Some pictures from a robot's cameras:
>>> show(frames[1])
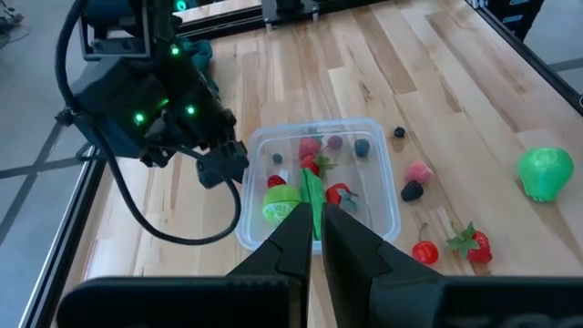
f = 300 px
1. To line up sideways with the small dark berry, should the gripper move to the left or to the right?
Right
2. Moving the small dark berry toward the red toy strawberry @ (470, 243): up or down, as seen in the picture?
Down
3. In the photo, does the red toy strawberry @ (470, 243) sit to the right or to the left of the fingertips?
Right
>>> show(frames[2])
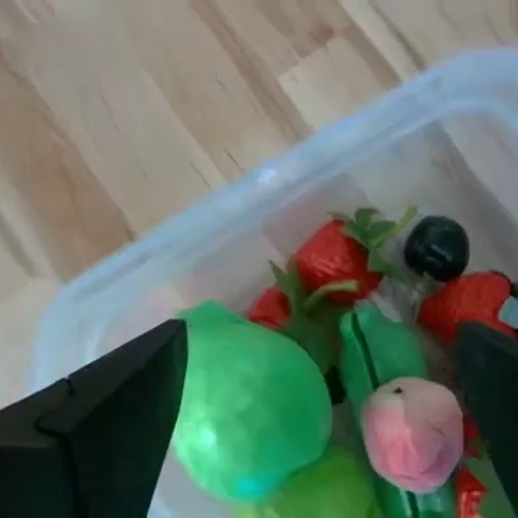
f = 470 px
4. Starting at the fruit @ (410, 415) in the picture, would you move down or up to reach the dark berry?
Up
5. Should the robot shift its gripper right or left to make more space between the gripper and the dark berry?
Left
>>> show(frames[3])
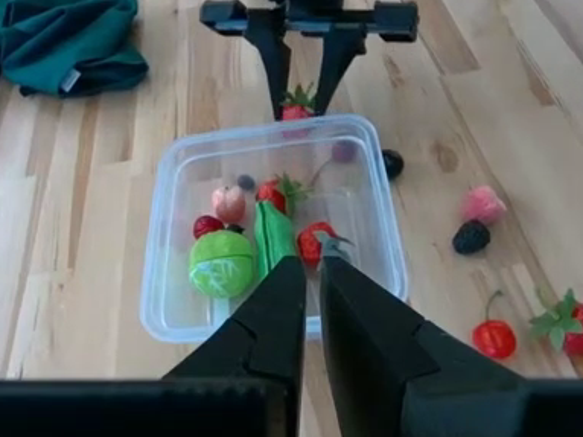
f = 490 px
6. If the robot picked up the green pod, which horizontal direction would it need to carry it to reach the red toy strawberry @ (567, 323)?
Right
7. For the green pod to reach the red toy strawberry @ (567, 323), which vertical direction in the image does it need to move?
Down
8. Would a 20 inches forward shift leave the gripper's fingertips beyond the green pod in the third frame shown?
Yep
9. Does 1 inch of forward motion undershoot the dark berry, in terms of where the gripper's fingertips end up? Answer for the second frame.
Yep
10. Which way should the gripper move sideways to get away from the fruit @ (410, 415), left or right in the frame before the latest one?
Left
